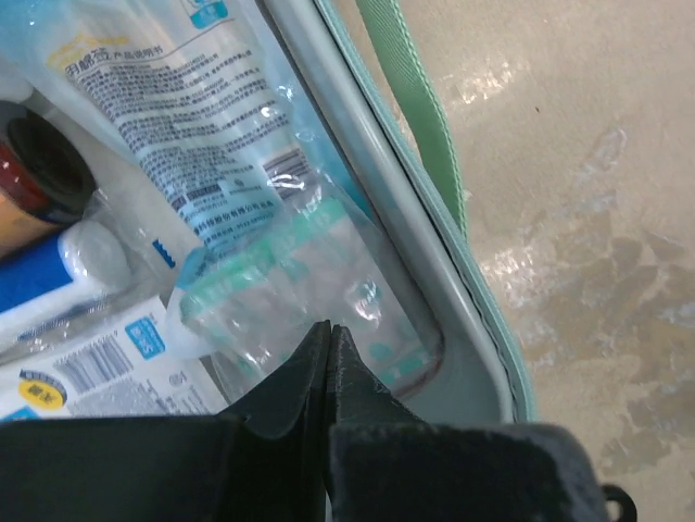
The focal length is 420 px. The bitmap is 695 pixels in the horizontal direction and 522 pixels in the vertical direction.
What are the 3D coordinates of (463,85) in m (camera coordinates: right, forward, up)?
(0.046, 0.179, 0.076)

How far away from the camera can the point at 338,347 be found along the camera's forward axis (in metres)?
0.117

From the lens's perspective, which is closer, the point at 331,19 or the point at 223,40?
the point at 331,19

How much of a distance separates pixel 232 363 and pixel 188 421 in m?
0.127

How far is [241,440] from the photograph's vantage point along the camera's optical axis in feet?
0.125

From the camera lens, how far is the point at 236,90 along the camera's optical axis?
0.501 feet

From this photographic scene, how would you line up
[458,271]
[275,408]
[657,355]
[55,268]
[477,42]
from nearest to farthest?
[275,408] → [458,271] → [55,268] → [477,42] → [657,355]

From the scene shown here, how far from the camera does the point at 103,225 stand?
0.155m

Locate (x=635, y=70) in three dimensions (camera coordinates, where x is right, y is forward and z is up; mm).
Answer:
(121, 180, 84)

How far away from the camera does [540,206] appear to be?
0.619 ft

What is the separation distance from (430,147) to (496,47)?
8.4 centimetres

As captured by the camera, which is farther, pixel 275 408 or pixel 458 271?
pixel 458 271

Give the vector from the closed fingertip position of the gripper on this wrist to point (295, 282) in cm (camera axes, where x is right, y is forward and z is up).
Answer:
(-1.1, -0.7, 1.8)

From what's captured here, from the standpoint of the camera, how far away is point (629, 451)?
211mm

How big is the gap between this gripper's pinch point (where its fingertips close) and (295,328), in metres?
0.012

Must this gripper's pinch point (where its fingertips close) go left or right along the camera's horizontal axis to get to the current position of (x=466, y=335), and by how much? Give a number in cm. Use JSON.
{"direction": "right", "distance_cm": 3.8}

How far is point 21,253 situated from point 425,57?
0.564 ft

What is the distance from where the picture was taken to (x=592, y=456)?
211 millimetres

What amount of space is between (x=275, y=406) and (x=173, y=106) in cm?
11.6

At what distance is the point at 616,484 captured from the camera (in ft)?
0.702

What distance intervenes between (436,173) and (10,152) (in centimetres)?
13.1

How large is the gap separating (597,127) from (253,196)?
0.496ft

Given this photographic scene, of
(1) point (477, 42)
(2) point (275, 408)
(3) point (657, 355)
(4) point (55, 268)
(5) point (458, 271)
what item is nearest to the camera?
(2) point (275, 408)

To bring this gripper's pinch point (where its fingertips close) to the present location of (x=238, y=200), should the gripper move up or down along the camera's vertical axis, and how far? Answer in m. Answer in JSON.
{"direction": "up", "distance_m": 0.046}

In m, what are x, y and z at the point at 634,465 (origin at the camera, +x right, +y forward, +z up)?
(0.143, 0.213, -0.102)

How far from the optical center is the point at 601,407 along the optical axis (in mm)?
206
